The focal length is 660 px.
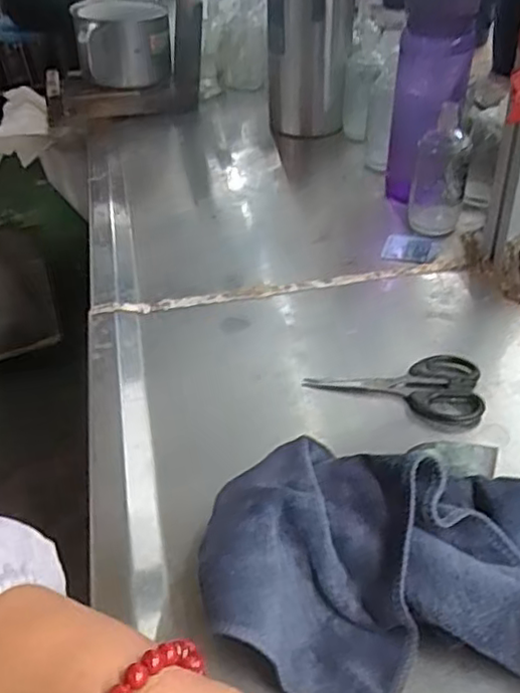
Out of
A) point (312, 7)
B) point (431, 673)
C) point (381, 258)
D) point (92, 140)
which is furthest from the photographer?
point (92, 140)

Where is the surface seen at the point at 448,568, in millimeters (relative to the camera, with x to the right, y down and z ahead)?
(97, 114, 334)

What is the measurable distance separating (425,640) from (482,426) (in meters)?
0.179

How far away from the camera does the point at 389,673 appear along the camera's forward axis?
337 mm

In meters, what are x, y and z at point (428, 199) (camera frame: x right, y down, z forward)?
(0.180, -0.156, 0.713)

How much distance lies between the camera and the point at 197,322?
1.980 feet

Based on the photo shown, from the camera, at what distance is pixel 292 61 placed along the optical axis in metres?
0.891

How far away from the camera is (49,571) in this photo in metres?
0.284

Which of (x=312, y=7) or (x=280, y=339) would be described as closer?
(x=280, y=339)

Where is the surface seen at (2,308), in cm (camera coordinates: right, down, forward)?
(-61.3, -9.0, 158.1)

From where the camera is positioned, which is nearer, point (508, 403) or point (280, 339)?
point (508, 403)

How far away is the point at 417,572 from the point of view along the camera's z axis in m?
0.341

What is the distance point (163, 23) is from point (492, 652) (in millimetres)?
897

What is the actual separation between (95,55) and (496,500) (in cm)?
83.4

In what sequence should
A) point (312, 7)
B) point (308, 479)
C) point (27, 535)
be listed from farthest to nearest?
point (312, 7) > point (308, 479) > point (27, 535)

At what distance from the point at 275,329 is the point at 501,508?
26.3 centimetres

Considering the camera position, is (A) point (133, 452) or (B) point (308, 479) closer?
(B) point (308, 479)

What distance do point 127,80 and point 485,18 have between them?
525mm

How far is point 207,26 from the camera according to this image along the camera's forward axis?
1.027m

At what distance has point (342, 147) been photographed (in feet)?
2.921

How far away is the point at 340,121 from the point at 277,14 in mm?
154

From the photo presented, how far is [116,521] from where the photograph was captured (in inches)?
16.28

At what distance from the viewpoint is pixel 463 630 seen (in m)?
0.321
